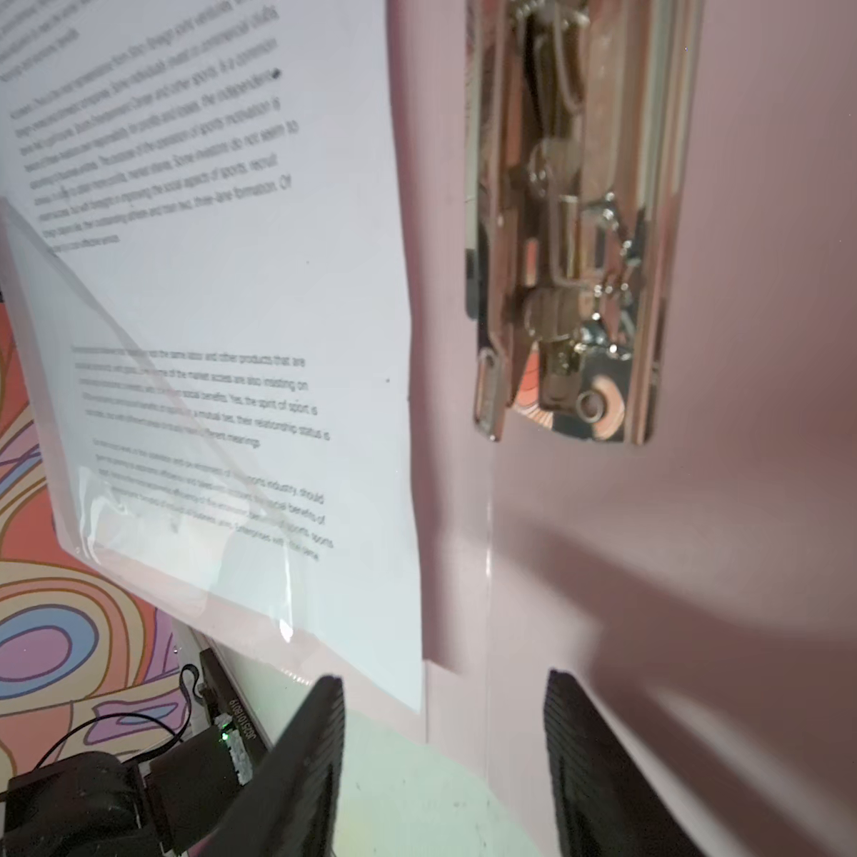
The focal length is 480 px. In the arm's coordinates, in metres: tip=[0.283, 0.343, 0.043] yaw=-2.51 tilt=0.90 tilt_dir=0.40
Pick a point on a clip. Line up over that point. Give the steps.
Clip: pixel (580, 81)
Going straight down, the gripper lands at: (517, 643)
Offset right in the picture ≈ 0.012 m
Offset up in the picture ≈ 0.100 m
Picture right, in the arm's axes = (cos(yaw), sin(yaw)) = (cos(-2.51), sin(-2.51)) = (-0.807, -0.590)
Picture up, in the arm's axes = (-sin(yaw), cos(yaw)) = (0.590, -0.807)
Move = offset right × picture right + offset up × picture up = 0.012 × (-0.807, -0.590) + 0.100 × (0.590, -0.807) = (0.049, -0.088) m
New position = tip + move = (0.283, 0.343) + (0.049, -0.088) = (0.332, 0.255) m
Length of the move = √(0.049² + (-0.088)²) = 0.101 m
Lined up before the move (within 0.02 m)? 0.101 ≥ 0.02, so no
